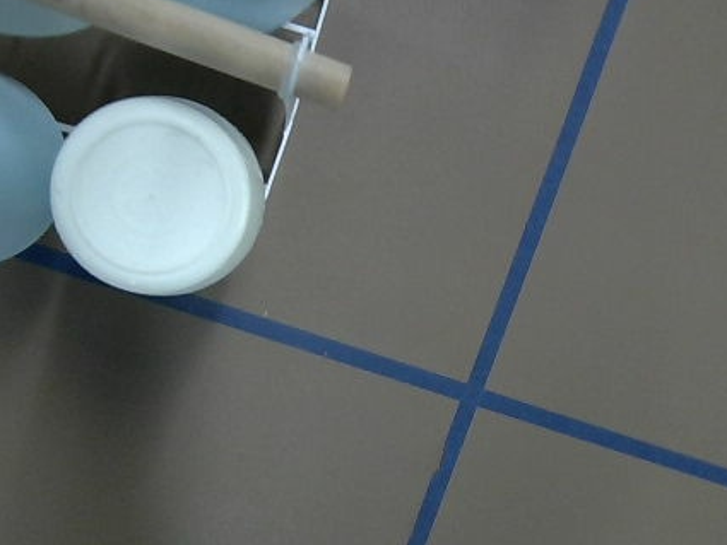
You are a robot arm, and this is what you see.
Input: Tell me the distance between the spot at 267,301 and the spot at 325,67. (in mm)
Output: Approx. 199 mm.
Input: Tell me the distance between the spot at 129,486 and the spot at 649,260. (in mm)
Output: Approx. 295 mm.
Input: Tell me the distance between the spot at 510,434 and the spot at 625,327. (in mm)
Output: Approx. 85 mm.
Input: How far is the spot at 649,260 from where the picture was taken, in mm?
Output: Approx. 422 mm.
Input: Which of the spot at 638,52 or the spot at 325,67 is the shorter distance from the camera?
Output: The spot at 325,67.
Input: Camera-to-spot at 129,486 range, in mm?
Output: Approx. 400 mm.
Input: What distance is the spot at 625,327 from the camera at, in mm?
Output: Approx. 424 mm.
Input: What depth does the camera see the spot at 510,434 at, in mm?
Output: Approx. 422 mm.
